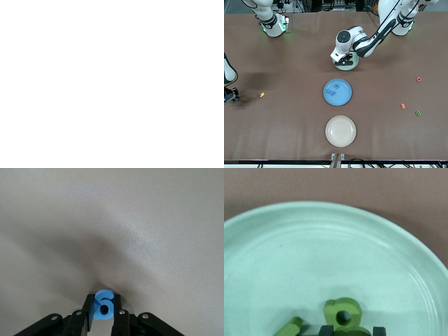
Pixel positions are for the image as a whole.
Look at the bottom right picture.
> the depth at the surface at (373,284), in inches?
The surface at (373,284) appears at a camera distance of 7.0 in.
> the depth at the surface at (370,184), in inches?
The estimated depth of the surface at (370,184) from the camera is 6.5 in.
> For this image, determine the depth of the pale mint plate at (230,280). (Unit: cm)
The pale mint plate at (230,280) has a depth from the camera of 18.8 cm.
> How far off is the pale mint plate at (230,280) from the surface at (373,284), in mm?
In the real scene, the surface at (373,284) and the pale mint plate at (230,280) are separated by 95 mm, point to point.
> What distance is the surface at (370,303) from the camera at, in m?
Seen from the camera, the surface at (370,303) lies at a depth of 0.183 m.
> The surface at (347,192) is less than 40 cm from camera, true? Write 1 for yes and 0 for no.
1
